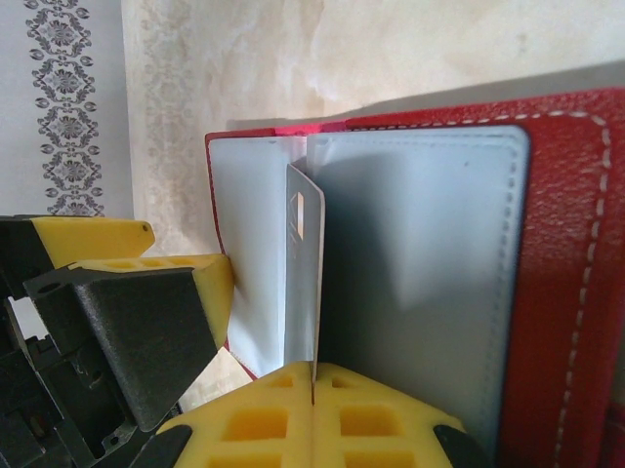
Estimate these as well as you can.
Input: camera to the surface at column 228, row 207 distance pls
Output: 17.1 cm.
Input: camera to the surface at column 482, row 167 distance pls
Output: 6.2 cm.
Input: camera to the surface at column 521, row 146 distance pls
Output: 5.7 cm.
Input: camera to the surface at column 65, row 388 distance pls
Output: 11.9 cm.
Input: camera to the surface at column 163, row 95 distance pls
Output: 29.7 cm.
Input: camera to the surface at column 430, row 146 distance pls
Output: 7.1 cm.
